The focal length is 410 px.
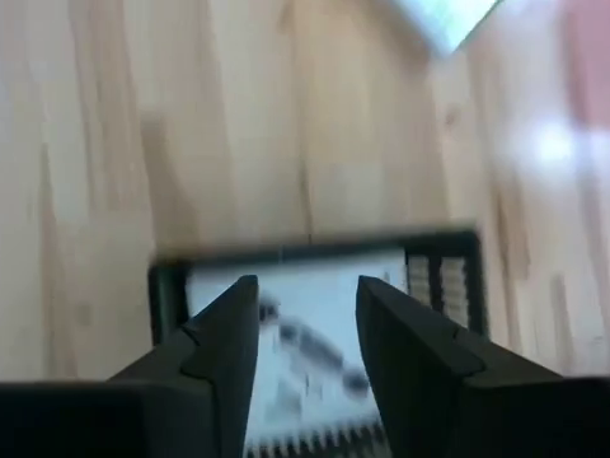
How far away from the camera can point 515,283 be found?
0.275m

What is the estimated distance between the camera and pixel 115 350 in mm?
189

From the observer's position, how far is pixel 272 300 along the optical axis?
0.200 metres

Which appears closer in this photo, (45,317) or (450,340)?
(450,340)

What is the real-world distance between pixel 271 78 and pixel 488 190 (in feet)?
0.506

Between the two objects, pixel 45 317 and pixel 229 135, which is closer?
pixel 45 317

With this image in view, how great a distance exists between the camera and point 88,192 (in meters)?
0.187

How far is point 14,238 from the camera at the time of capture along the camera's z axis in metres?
0.176

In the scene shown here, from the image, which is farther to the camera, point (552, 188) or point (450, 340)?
point (552, 188)

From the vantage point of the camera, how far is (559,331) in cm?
28.7

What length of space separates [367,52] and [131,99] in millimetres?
136

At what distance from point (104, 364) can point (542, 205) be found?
0.282 metres

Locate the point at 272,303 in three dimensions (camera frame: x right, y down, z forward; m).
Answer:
(-0.016, 0.036, 0.200)

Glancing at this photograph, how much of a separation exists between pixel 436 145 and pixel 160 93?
16.3 cm

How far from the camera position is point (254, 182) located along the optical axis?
0.216 metres

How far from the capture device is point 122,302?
0.626 feet

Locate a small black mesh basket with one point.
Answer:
[315,337]

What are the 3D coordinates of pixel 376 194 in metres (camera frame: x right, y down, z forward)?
(0.041, -0.020, 0.241)
